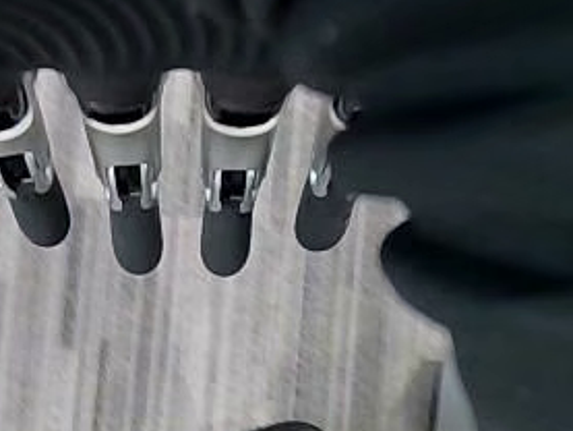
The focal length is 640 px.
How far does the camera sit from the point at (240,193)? The camera is 180 mm from the point at (240,193).
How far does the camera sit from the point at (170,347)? The camera is 524 mm from the point at (170,347).
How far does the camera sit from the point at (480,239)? The camera is 64 mm from the point at (480,239).
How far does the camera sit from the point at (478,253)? The camera is 65 mm from the point at (478,253).
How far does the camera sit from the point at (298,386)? The camera is 554 mm from the point at (298,386).
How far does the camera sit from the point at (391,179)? The camera is 69 mm from the point at (391,179).
